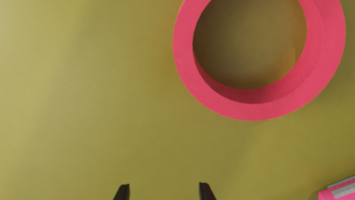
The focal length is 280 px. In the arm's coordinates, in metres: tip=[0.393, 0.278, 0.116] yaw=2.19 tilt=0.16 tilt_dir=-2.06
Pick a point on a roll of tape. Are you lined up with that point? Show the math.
Roll of tape: pixel (311, 58)
Spot straight below the gripper: (171, 118)
Offset right in the picture ≈ 0.088 m
Offset up in the picture ≈ 0.051 m
Picture right, in the arm's axes = (cos(yaw), sin(yaw)) = (cos(2.19), sin(2.19)) = (-0.580, 0.814)
Picture up, in the arm's axes = (-sin(yaw), cos(yaw)) = (-0.814, -0.580)
Move = offset right * picture right + offset up * picture up = 0.088 * (-0.580, 0.814) + 0.051 * (-0.814, -0.580) = (-0.093, 0.042) m
Target = tip + move = (0.393, 0.278) + (-0.093, 0.042) = (0.300, 0.320) m
Length of the move = sqrt((-0.093)^2 + 0.042^2) = 0.102 m
Lined up (within 0.02 m)? 0.102 >= 0.02, so no
